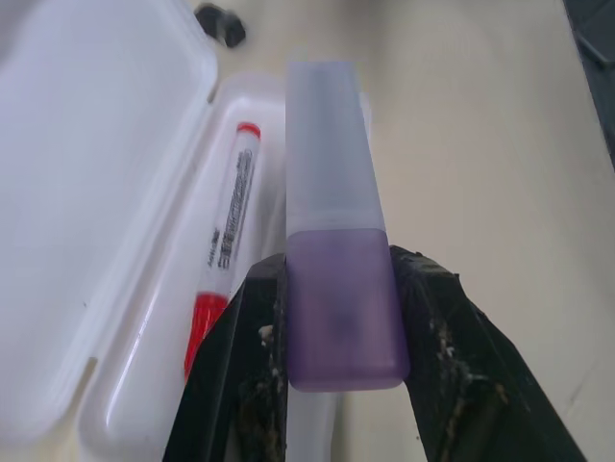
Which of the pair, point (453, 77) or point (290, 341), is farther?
point (453, 77)

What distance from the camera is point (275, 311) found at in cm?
6.9

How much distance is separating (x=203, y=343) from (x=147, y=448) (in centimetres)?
9.5

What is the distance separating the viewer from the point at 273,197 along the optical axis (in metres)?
0.186

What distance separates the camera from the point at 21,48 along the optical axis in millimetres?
119

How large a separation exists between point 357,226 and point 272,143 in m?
0.123

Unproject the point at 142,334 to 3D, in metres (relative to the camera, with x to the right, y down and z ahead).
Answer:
(-0.066, 0.040, 0.151)

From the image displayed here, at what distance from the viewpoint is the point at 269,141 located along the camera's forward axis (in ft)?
0.666

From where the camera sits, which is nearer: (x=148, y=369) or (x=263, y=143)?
(x=148, y=369)

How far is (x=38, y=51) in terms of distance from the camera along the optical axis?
123mm

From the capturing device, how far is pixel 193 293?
160 mm

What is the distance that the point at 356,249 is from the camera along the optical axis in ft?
0.292

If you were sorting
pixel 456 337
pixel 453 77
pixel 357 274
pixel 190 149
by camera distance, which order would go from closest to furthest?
pixel 456 337
pixel 357 274
pixel 190 149
pixel 453 77

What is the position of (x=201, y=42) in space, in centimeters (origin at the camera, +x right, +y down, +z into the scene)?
(-5.7, -10.3, 20.4)

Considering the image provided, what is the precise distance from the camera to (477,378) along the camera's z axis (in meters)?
0.056

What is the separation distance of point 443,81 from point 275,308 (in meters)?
0.222

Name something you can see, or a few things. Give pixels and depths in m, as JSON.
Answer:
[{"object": "red marker", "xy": [227, 249], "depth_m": 0.166}]

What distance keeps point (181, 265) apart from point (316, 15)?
0.208m
